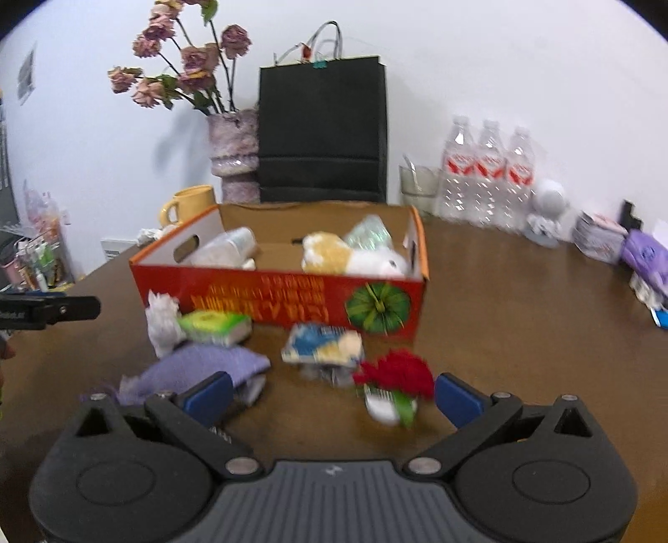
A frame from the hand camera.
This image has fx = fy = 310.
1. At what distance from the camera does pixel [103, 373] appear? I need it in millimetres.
259
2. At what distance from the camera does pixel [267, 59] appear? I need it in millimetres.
558
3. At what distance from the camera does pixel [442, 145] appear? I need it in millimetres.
567
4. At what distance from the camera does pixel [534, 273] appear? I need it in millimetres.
423
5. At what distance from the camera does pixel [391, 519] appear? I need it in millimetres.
42
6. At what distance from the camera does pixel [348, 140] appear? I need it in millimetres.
518
